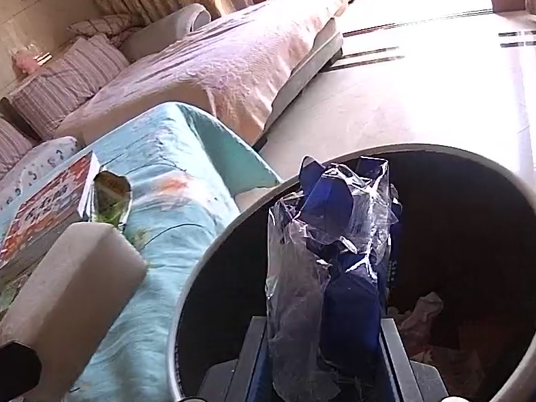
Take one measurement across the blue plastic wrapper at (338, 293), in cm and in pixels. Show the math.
True size ≈ 3.5 cm
Opposite edges: (266, 282), (385, 300)
Size in the image = √((385 − 266)² + (300 − 282)²) = 120 px
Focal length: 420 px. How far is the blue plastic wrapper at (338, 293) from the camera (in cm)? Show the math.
Distance from the camera = focal length × true size ÷ size in the image = 420 × 3.5 ÷ 120 = 12.2 cm
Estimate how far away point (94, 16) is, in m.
2.447
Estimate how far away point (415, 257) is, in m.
0.297
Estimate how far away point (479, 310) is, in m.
0.274
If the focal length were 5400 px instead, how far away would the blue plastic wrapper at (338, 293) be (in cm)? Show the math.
Distance from the camera = focal length × true size ÷ size in the image = 5400 × 3.5 ÷ 120 = 157.5 cm
